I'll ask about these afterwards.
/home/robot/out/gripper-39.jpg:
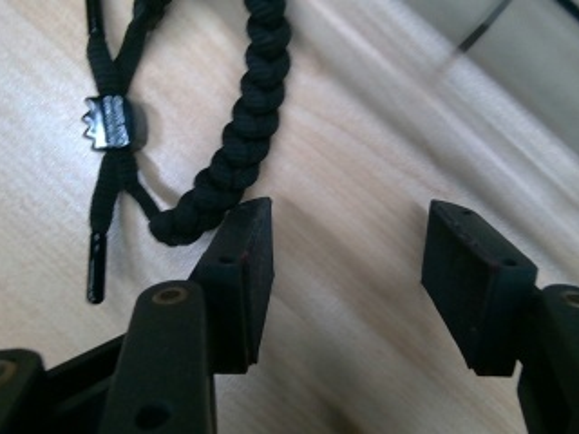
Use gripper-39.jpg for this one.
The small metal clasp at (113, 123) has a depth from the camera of 10.7 cm.
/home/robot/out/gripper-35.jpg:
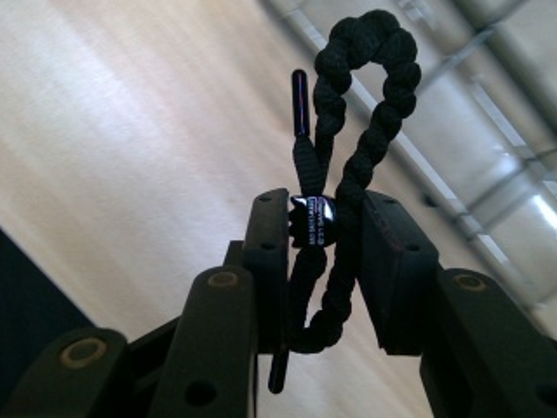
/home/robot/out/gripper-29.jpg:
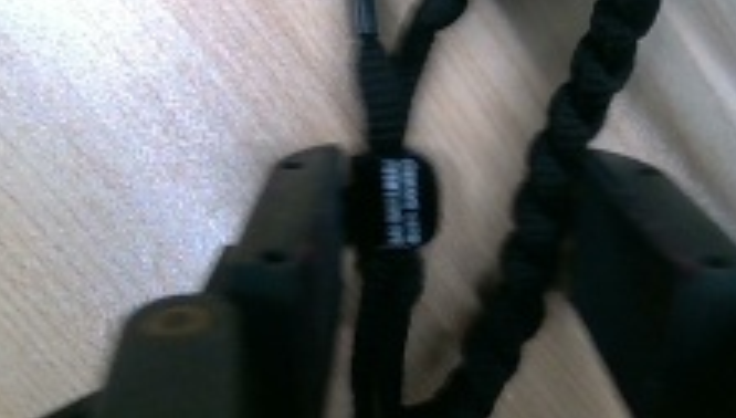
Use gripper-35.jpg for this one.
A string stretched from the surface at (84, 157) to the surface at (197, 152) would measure 5.3 cm.
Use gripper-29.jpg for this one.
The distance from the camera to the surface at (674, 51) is 10.2 cm.
